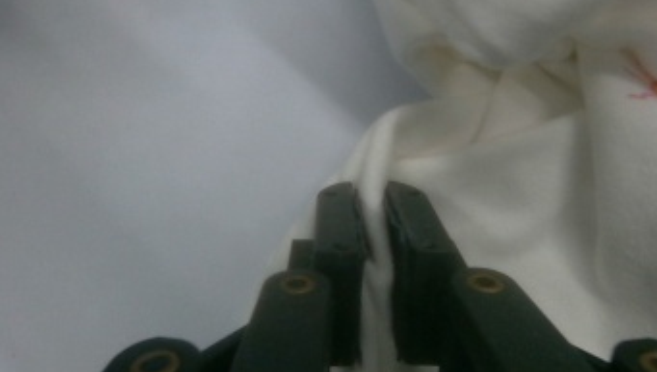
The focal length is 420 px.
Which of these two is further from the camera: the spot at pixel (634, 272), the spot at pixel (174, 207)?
The spot at pixel (174, 207).
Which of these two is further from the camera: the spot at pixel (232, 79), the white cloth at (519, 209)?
The spot at pixel (232, 79).
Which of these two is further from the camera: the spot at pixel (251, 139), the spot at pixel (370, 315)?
The spot at pixel (251, 139).
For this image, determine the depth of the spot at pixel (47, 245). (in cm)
12.1 cm.
